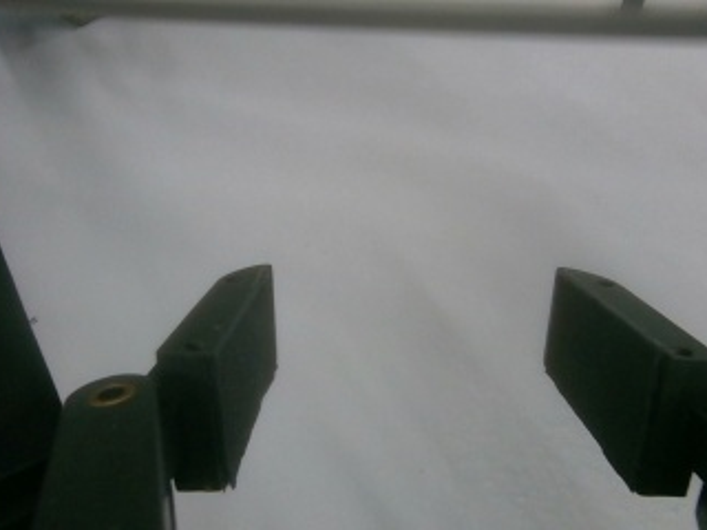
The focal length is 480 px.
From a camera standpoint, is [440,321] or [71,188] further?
[71,188]

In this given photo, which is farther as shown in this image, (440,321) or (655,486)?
(440,321)

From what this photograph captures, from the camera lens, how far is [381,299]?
213 millimetres

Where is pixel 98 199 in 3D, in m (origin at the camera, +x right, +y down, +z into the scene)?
(-0.128, -0.033, 0.244)

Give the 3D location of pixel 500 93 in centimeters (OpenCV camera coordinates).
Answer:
(8.3, -9.6, 26.7)

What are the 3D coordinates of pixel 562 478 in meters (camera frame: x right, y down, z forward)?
(0.078, 0.080, 0.176)

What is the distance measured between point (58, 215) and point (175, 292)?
0.258ft

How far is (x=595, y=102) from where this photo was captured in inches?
10.30

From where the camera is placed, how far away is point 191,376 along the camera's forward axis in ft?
0.226

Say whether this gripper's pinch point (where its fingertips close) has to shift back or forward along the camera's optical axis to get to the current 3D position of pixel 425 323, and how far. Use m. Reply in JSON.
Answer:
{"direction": "forward", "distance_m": 0.095}

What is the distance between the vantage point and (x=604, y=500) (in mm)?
172

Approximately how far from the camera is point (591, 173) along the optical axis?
0.240 metres

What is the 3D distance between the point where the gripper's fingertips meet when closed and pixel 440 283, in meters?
0.107

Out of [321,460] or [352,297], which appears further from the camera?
[352,297]

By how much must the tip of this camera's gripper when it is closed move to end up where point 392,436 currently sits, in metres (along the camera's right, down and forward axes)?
(0.003, 0.060, 0.075)

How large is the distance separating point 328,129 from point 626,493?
0.213 metres

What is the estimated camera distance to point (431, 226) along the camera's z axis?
0.229 m

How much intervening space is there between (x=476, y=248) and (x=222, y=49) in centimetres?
19.7

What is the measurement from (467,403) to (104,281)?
0.557ft

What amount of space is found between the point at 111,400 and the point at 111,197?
20.7 cm

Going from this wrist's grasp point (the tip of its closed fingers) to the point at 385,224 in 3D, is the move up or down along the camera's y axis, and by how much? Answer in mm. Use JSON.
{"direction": "up", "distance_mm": 26}

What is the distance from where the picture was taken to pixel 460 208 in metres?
0.233

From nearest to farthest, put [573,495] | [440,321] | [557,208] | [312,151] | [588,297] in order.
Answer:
[588,297] < [573,495] < [440,321] < [557,208] < [312,151]

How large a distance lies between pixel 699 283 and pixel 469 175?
115 millimetres

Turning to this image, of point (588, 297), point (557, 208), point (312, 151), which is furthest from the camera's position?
point (312, 151)

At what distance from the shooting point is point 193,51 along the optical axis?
0.292 metres

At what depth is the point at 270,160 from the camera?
252mm
